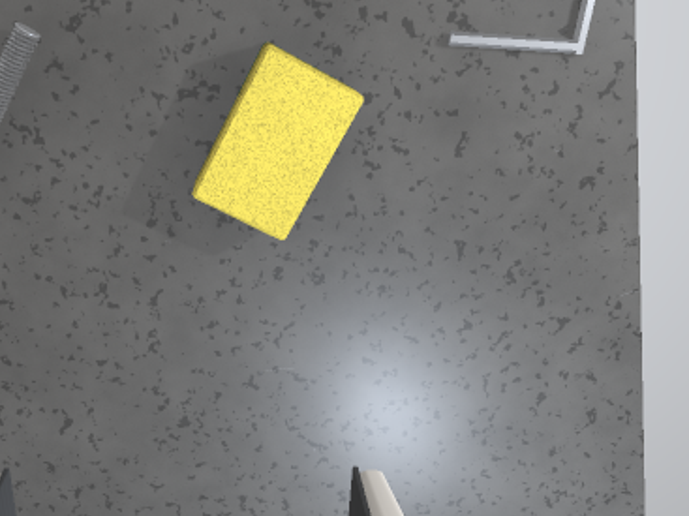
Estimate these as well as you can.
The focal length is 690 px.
**Question:** Depth estimate for the spot at pixel [430, 426], please. Give it in inches. Answer in JSON.
**Answer:** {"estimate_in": 21.1}

**Question:** how far between the sponge at [276, 141] and the hex key at [528, 40]
Give it in inches. Answer in JSON.
**Answer:** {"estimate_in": 6.4}

**Question:** Along the viewing direction, how far away is the hex key at [528, 40], in inches? Answer in JSON.
**Answer:** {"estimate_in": 17.3}

**Question:** Can you see whether the spot at pixel [631, 259] or the sponge at [276, 141] is farther from the camera? Answer in JSON.
**Answer:** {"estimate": "spot at pixel [631, 259]"}

**Question:** At what distance from the camera does the spot at pixel [498, 124] appear, in inches? Answer in JSON.
**Answer:** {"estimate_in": 18.2}

**Question:** How much distance lies between the spot at pixel [498, 124] and the spot at pixel [335, 318], point to point, in inches? Answer in JSON.
**Answer:** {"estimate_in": 6.5}

